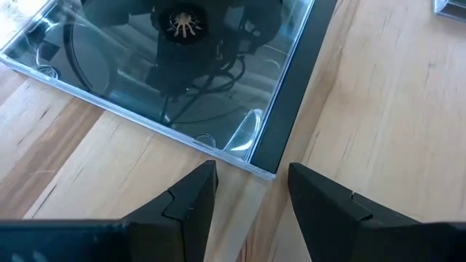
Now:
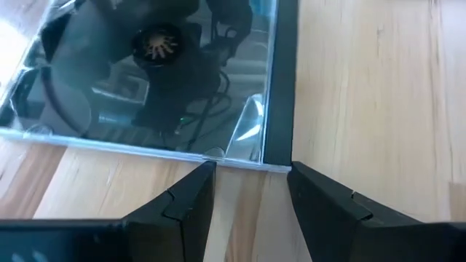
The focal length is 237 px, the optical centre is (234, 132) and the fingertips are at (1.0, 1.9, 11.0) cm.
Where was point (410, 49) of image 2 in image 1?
[457, 86]
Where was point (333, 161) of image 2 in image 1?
[364, 175]
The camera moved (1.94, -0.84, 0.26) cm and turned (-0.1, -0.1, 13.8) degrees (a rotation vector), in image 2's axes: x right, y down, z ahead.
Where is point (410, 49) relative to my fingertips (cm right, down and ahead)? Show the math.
Match in image 1: (457, 86)
Lens distortion: small
With the camera's turn undone = (457, 86) rotated by (0.1, 0.1, -13.8) degrees = (440, 33)
Parallax in x = 440 - 410 = 30 px
Pixels from centre = 440 - 234 = 206 px
Depth = (focal length * move right - pixels from centre * move ahead) / parallax = (237 * 1.94 - 206 * 0.26) / 30 = (459.78 - 53.56) / 30 = 406.22 / 30 = 13.5 cm
Right of the camera: about 10.2 cm
Down from the camera: about -4.8 cm
From the fingertips = (right, down, depth) - fingertips = (10.2, -4.8, 13.5) - (1.0, 1.9, 11.0) = (9.2, -6.7, 2.5) cm
Is that point where the fingertips would close? no
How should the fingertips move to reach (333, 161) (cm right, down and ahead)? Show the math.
Match in image 1: (364, 175)
Lens distortion: small
With the camera's turn undone = (364, 175) rotated by (0.1, 0.1, -13.8) degrees = (371, 142)
Parallax in x = 371 - 333 = 38 px
Pixels from centre = 371 - 234 = 137 px
Depth = (focal length * move right - pixels from centre * move ahead) / parallax = (237 * 1.94 - 137 * 0.26) / 38 = (459.78 - 35.62) / 38 = 424.16 / 38 = 11.2 cm
Right of the camera = (x - centre x) * depth / focal length = (333 - 234) * 11.2 / 237 = 4.7 cm
Down from the camera = (y - centre y) * depth / focal length = (161 - 132) * 11.2 / 237 = 1.4 cm
From the fingertips = (right, down, depth) - fingertips = (4.7, 1.4, 11.2) - (1.0, 1.9, 11.0) = (3.7, -0.5, 0.2) cm
Is that point where the fingertips would close? maybe
